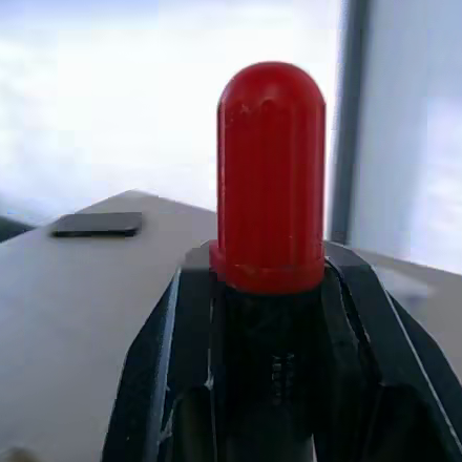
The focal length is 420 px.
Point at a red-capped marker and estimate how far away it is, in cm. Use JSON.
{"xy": [270, 188], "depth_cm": 6.5}
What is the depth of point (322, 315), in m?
0.067
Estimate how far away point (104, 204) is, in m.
0.868
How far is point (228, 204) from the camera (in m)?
0.069
